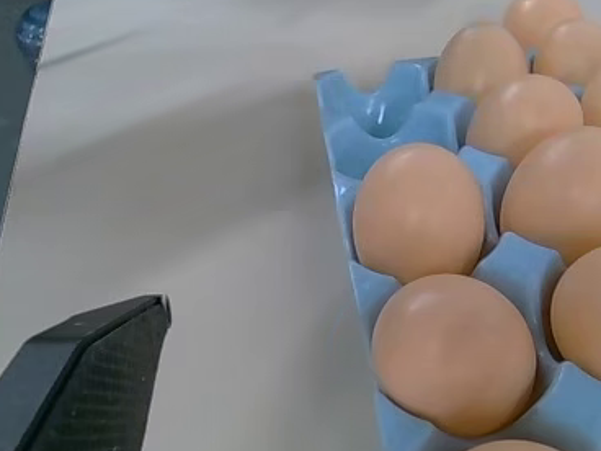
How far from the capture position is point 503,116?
184 mm

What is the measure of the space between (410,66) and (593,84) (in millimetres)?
62

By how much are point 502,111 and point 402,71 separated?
51 mm

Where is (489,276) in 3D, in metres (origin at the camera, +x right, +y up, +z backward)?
(0.044, -0.012, -0.146)

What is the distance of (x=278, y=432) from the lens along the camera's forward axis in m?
0.16

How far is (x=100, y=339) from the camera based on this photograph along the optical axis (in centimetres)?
7.5

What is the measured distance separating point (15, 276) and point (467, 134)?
0.15 m

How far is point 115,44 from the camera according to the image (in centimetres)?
35.2

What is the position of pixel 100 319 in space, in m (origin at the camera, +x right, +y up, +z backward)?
(-0.025, -0.012, -0.081)

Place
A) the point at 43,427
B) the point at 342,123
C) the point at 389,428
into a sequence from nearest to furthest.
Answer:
the point at 43,427, the point at 389,428, the point at 342,123

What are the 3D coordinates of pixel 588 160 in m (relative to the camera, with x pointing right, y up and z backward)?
(0.071, 0.016, -0.153)

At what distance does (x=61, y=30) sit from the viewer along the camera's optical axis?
372 millimetres

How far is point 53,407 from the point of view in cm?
6.3

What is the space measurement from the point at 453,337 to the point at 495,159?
0.07 metres

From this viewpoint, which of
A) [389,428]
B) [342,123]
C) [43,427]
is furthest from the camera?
[342,123]

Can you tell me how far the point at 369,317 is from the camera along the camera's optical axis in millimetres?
143

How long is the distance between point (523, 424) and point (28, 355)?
0.274 ft

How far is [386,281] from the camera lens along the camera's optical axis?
0.493 ft

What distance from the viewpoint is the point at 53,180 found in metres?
0.26

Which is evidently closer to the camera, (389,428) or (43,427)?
(43,427)

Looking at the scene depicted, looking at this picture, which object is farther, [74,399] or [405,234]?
[405,234]

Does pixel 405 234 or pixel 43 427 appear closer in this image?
pixel 43 427
